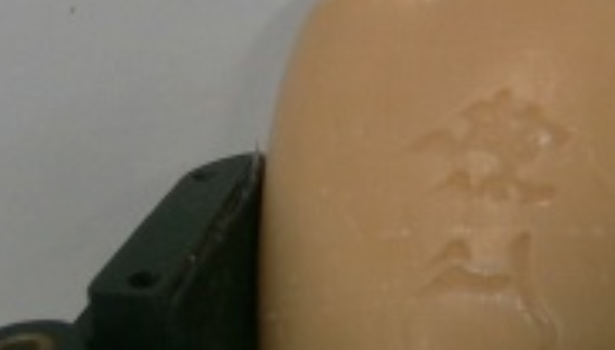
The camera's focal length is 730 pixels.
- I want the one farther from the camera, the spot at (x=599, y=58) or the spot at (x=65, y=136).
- The spot at (x=65, y=136) is further.
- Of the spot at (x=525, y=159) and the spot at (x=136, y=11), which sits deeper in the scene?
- That's the spot at (x=136, y=11).
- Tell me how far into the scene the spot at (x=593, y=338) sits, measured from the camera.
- About 6.9 cm from the camera.
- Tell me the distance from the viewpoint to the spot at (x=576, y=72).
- The spot at (x=576, y=72) sits about 7.8 cm away.
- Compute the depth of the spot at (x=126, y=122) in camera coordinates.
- Estimated at 12.1 cm.
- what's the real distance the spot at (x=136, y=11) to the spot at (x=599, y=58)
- Best guess: 8.0 cm.
